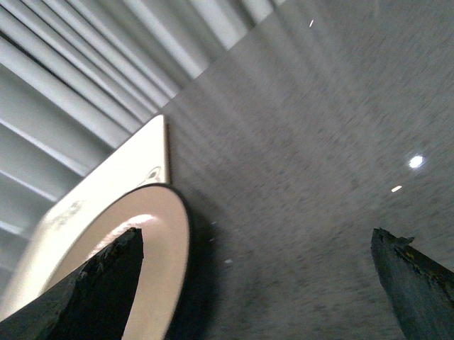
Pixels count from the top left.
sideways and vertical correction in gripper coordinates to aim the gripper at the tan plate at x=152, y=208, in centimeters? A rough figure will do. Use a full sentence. To center the tan plate at x=152, y=208 on the tool axis, the gripper moves 8 cm left and 10 cm down.
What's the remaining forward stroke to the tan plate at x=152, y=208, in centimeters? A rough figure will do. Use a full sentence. The tan plate at x=152, y=208 lies ahead of the gripper tips, along the gripper axis, by 15 cm.
